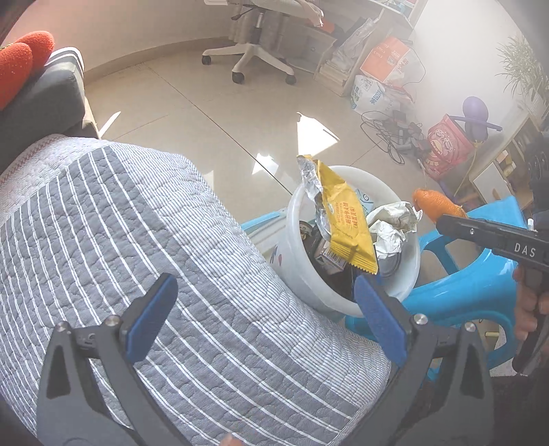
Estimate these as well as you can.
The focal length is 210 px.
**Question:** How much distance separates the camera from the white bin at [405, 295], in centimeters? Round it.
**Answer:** 19 cm

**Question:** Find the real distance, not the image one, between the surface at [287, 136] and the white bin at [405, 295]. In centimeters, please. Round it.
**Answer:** 70 cm

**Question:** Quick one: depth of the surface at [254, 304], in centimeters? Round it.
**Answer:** 19 cm

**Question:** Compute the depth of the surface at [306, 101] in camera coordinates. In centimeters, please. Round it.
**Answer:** 96 cm

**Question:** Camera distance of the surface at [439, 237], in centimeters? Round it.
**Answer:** 42 cm

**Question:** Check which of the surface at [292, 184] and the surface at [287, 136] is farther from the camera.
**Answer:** The surface at [287, 136]

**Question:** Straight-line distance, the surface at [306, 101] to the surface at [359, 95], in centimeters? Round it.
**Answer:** 37 cm

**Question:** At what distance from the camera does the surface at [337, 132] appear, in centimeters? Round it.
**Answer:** 87 cm

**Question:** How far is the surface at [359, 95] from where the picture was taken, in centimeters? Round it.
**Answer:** 101 cm

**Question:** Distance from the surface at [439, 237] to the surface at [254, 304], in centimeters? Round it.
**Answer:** 53 cm

